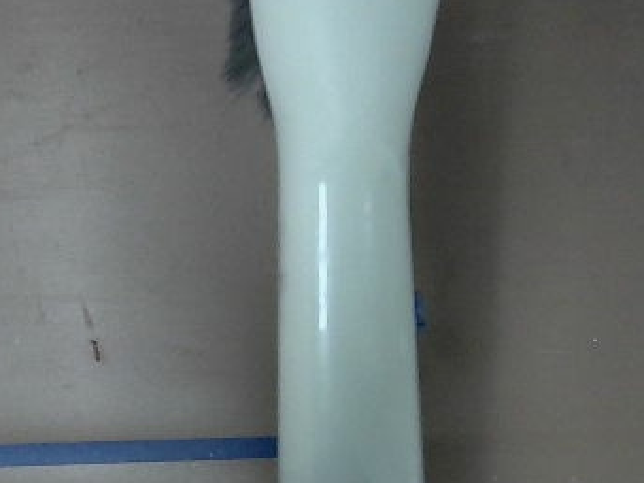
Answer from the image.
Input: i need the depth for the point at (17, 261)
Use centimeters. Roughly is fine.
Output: 34 cm
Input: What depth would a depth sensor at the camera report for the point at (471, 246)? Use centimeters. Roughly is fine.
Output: 35 cm
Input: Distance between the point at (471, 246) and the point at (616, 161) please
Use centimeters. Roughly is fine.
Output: 7 cm
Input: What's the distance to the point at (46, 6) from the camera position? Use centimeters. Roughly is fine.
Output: 32 cm
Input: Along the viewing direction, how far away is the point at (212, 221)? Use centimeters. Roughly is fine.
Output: 34 cm
